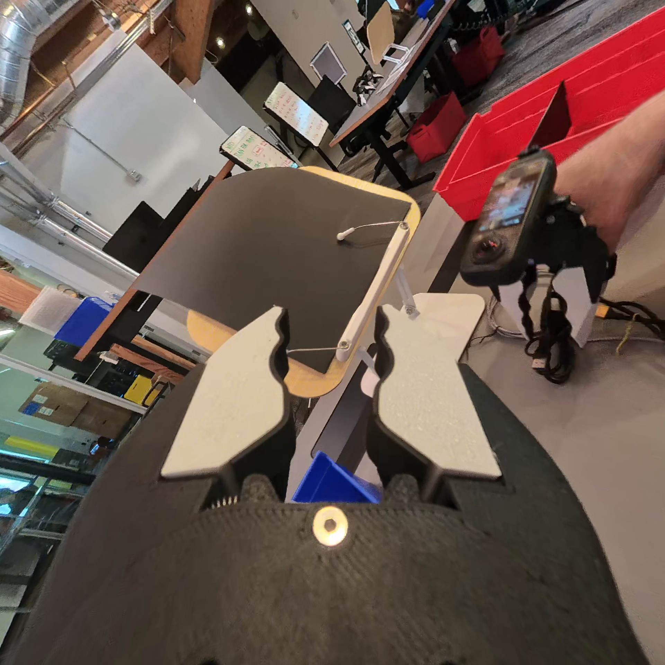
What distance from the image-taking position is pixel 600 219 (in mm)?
240

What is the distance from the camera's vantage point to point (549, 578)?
0.151 feet

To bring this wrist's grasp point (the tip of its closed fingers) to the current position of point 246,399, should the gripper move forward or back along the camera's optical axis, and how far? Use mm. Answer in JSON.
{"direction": "back", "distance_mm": 64}

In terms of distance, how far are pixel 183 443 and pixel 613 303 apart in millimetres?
402

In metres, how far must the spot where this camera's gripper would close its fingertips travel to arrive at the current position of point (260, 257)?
0.309

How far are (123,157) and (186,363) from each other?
3039 millimetres

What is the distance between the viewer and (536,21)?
8.343 ft

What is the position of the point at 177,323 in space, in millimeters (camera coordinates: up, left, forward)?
(116, 1964, 3528)

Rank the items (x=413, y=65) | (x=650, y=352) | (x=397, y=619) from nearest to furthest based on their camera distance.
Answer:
(x=397, y=619) → (x=650, y=352) → (x=413, y=65)

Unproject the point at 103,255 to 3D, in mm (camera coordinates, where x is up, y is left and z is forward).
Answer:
(935, 2776, 3386)

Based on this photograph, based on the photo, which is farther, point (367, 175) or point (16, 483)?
point (16, 483)

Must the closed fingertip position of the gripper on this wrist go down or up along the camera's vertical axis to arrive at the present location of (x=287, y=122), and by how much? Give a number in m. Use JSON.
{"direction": "up", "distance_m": 1.073}

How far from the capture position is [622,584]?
21.6 centimetres

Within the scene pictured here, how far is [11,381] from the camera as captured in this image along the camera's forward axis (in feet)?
12.901

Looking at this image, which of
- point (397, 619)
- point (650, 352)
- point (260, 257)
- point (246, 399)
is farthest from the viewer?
point (260, 257)

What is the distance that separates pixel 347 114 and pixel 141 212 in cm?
212.3

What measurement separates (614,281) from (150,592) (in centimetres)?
47.0

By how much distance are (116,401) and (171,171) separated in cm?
305.8

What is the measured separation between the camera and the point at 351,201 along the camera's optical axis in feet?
1.407

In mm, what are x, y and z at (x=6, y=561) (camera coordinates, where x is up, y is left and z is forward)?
(-3068, 4364, 3730)

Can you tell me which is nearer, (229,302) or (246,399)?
(246,399)

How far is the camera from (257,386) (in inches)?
3.24

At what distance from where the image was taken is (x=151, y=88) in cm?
359.9

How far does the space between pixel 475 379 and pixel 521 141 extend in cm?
70.8

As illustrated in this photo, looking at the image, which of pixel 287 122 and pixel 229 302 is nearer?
pixel 229 302

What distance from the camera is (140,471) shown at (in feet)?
0.200

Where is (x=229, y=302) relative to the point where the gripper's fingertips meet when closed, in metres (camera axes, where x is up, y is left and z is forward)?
(0.030, 0.144, 0.245)
